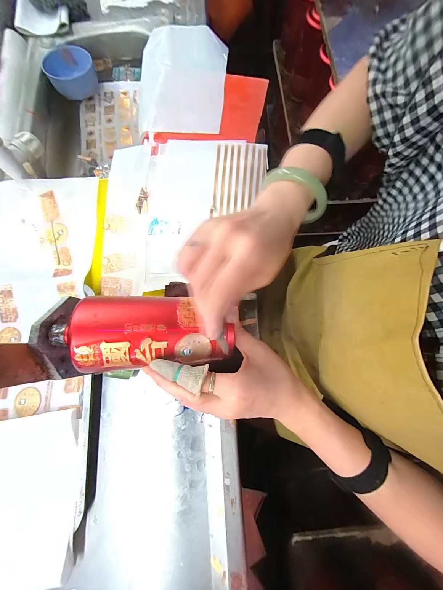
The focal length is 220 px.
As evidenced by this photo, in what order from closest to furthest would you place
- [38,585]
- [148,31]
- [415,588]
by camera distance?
[38,585] → [415,588] → [148,31]

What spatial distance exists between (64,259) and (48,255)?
0.03 metres

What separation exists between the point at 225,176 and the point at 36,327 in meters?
0.37

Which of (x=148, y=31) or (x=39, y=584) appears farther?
(x=148, y=31)

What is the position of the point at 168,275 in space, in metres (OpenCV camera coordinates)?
(-0.089, -0.033, 0.372)

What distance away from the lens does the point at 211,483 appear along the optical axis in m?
0.31

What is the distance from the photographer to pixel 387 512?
0.750 feet

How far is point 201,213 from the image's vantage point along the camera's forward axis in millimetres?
386

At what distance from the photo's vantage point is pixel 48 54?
53.5 cm

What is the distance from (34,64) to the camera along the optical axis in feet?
1.72

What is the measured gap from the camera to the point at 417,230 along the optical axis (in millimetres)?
187

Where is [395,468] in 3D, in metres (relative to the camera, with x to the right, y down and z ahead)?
(0.185, 0.185, 0.237)

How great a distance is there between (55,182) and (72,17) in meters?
0.48

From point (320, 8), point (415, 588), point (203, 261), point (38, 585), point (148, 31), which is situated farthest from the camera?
point (148, 31)

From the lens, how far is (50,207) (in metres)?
0.41

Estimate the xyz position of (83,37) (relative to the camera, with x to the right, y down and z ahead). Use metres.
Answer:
(-0.339, -0.633, 0.544)

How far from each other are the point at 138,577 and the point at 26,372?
0.996 ft

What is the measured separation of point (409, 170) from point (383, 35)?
138mm

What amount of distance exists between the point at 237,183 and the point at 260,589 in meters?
0.85

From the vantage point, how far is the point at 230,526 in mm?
285

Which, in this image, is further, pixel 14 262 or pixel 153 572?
pixel 14 262

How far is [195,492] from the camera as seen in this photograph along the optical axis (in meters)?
0.30
